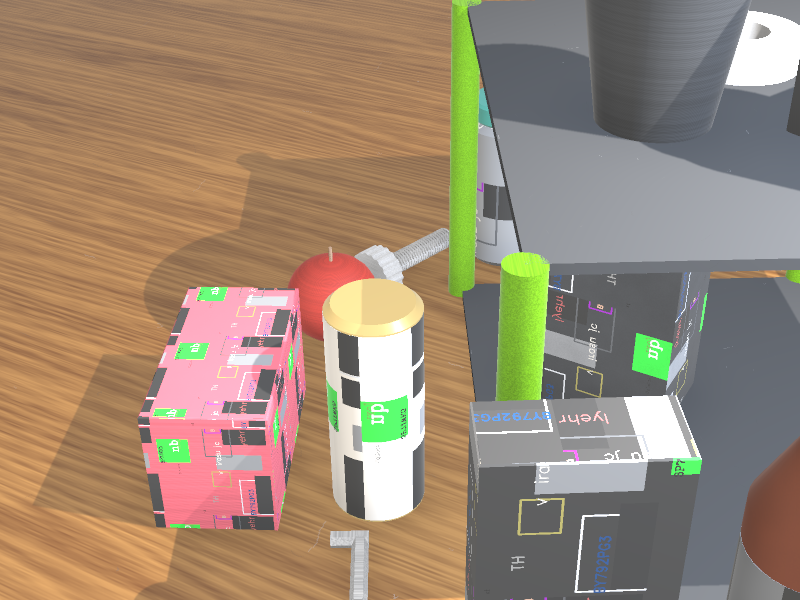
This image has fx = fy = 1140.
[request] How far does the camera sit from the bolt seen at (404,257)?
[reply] 84.4 centimeters
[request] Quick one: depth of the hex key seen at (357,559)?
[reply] 60.6 centimeters
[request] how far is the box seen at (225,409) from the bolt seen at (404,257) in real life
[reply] 27.6 centimeters
